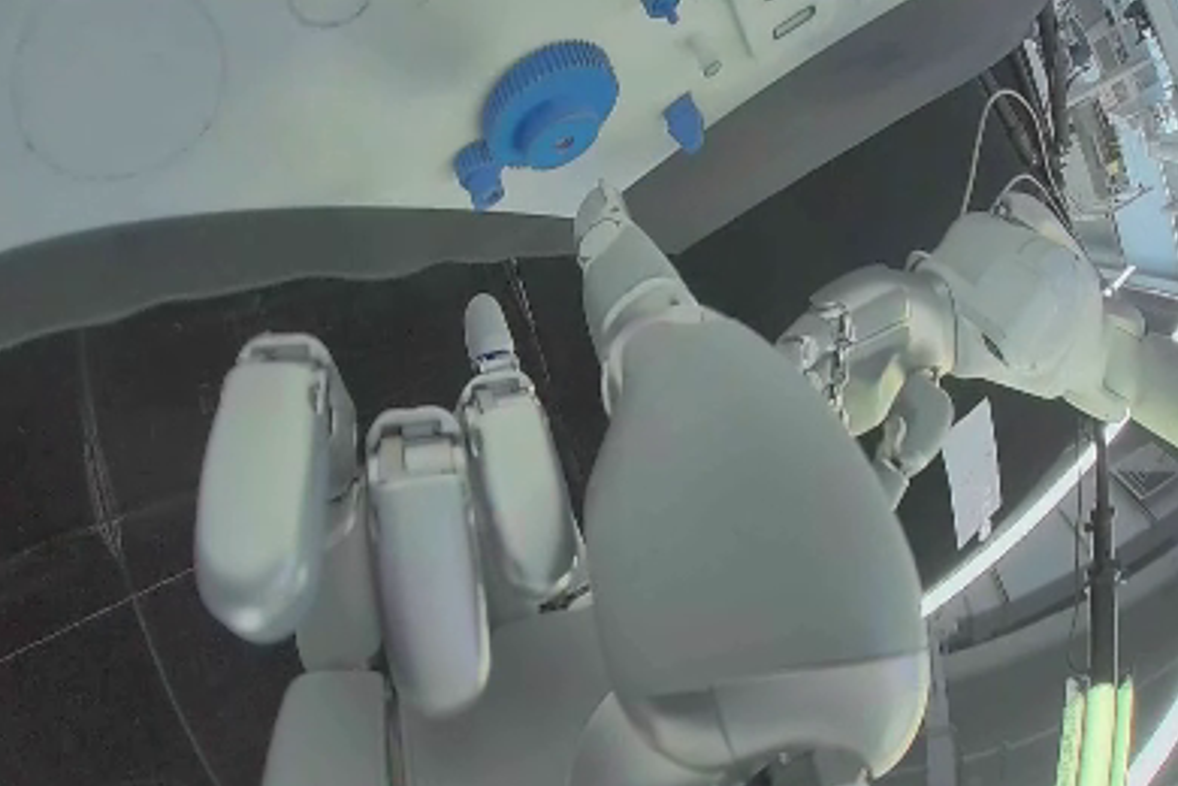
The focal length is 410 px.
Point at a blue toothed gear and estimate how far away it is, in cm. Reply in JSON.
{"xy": [554, 101], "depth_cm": 14.5}
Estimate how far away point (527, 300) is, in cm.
88.8
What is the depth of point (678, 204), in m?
0.440
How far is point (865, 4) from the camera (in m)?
0.178
